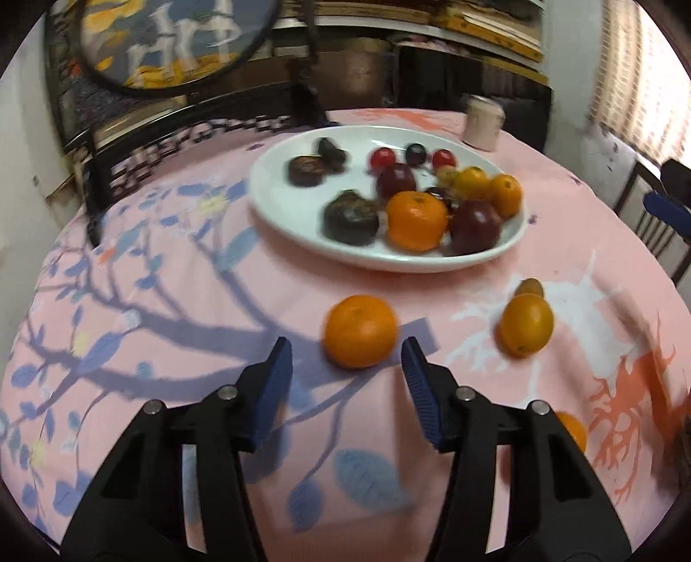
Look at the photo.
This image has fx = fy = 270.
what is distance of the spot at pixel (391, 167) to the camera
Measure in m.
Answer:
0.203 metres
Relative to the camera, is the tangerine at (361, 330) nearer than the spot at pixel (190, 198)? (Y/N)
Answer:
Y
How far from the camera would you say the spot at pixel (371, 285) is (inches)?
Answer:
6.7 inches
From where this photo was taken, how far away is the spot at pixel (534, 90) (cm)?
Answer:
103.4 centimetres
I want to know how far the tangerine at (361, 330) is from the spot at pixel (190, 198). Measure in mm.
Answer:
243 millimetres
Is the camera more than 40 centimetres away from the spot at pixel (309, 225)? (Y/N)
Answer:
N
